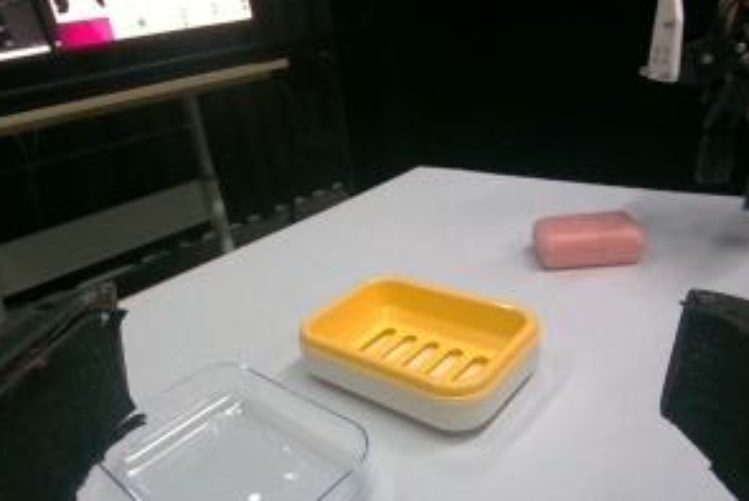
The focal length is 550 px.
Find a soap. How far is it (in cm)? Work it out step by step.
Position in the image: (582, 240)
Opposite edges: (586, 215), (591, 266)
Span in the image = √((591 - 586)² + (266 - 215)²) = 51 px
True span ≈ 4.3 cm
Depth = focal length · true span / span in the image = 550 · 4.3 / 51 = 46.4 cm
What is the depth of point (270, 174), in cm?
244.6
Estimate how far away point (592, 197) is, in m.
0.580
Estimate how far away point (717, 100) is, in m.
0.420
